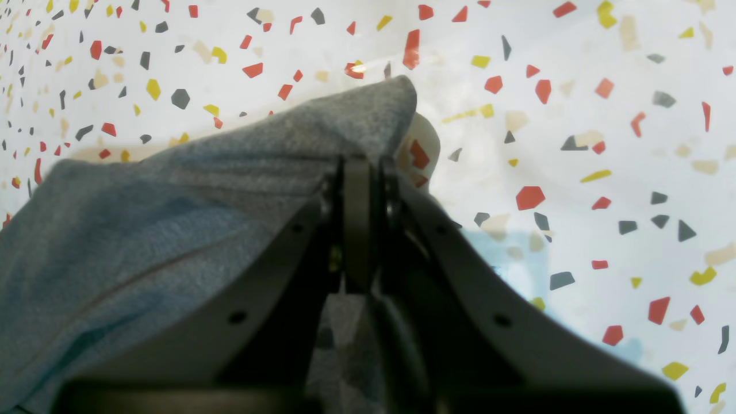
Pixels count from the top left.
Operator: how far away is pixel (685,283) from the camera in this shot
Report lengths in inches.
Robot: 5.9
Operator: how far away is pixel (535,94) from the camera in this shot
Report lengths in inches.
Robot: 6.4
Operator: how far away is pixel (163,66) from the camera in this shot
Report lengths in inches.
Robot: 8.6
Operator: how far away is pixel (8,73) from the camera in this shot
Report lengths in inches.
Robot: 10.1
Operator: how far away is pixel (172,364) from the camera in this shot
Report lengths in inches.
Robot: 1.9
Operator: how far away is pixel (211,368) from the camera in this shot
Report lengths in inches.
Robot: 1.8
